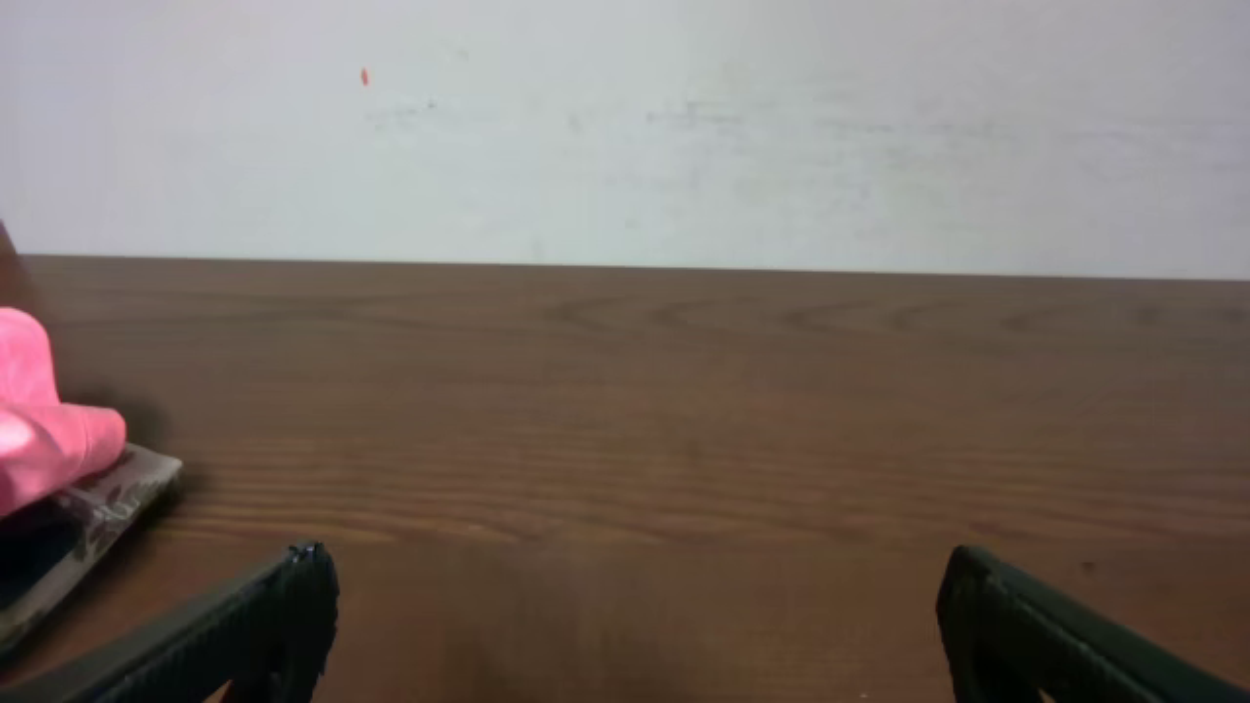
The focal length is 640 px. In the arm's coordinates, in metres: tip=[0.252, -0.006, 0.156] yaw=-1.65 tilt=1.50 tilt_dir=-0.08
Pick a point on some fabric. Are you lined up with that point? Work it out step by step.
Fabric: pixel (63, 440)
Going straight down, the gripper lands: below the picture
Gap right in the picture: about -0.202 m
Gap up in the picture: about 0.114 m
Picture right, in the arm's axes = (cos(yaw), sin(yaw)) = (cos(-1.65), sin(-1.65)) = (-0.079, -0.997)
Picture up, in the arm's axes = (-sin(yaw), cos(yaw)) = (0.997, -0.079)
Move = gap right * picture right + gap up * picture up = -0.202 * (-0.079, -0.997) + 0.114 * (0.997, -0.079) = (0.130, 0.192) m
Target = tip + move = (0.252, -0.006) + (0.130, 0.192) = (0.382, 0.186) m
Length of the move = sqrt(0.130^2 + 0.192^2) = 0.232 m
Lined up (within 0.02 m)? 0.232 >= 0.02, so no
